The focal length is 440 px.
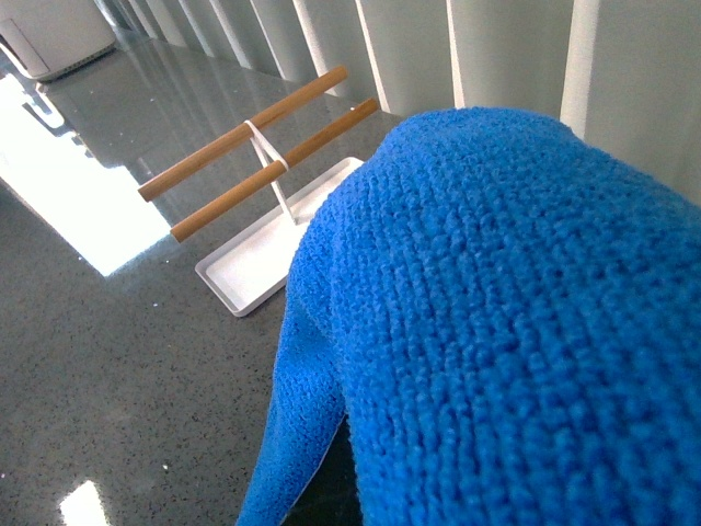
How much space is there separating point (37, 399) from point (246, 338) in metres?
0.218

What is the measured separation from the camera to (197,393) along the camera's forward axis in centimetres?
38.0

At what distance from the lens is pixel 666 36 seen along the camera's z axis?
350mm

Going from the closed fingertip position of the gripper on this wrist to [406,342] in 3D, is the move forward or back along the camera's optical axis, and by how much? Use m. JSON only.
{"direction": "back", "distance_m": 0.040}

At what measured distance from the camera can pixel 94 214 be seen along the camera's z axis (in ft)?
2.137

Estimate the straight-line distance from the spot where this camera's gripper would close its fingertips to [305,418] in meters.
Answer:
0.022

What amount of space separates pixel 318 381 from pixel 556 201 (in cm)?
6.4

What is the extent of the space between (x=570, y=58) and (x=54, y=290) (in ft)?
2.050

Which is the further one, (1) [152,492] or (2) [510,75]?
(2) [510,75]

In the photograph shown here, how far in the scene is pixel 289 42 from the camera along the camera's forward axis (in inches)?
29.70

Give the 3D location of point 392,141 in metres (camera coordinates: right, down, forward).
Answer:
(0.009, -0.027, 0.092)

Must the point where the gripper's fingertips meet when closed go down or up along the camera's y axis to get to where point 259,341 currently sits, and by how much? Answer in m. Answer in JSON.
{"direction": "down", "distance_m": 0.045}

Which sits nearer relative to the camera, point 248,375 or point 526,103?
point 248,375

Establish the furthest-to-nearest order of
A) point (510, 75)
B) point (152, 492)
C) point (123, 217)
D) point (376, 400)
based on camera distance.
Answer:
1. point (123, 217)
2. point (510, 75)
3. point (152, 492)
4. point (376, 400)

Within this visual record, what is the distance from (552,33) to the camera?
438 millimetres

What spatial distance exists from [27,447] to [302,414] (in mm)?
415

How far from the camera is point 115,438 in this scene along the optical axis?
14.51 inches

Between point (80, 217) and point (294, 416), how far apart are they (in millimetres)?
686

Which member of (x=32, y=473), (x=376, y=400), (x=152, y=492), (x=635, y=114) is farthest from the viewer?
(x=635, y=114)

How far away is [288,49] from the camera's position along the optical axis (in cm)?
77.3

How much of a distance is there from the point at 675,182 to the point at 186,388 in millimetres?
525

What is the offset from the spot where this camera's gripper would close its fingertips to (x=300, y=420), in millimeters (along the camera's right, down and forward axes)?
(-20, 13, 2)

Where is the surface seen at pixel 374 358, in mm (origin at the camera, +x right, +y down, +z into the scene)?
(3, 13, 62)

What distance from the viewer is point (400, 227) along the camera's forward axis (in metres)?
0.069

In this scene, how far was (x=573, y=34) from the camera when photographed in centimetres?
36.8

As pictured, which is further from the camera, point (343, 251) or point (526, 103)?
point (526, 103)

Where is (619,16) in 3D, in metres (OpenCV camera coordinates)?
(0.214, -0.200, 0.344)
